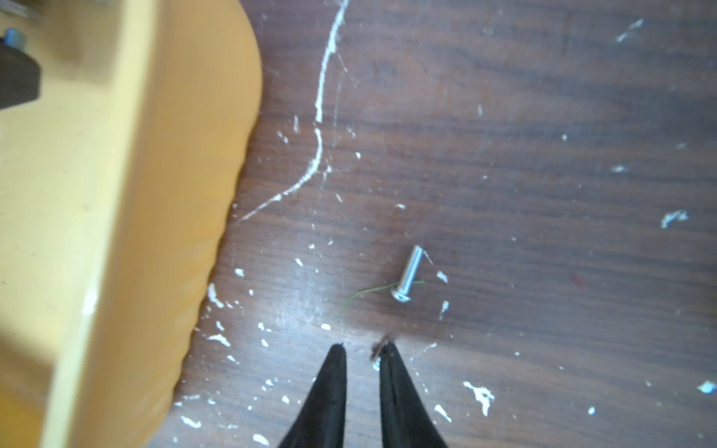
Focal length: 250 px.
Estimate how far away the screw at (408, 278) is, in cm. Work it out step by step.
True size ≈ 2.4 cm
Edge pixels: (397, 300), (423, 251)
Size in the image = √((423 − 397)² + (300 − 251)²) = 55 px
Distance = focal length × true size ÷ size in the image = 250 × 2.4 ÷ 55 = 10.9 cm
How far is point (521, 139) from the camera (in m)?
0.10
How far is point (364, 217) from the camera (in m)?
0.11
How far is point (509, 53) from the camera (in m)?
0.10
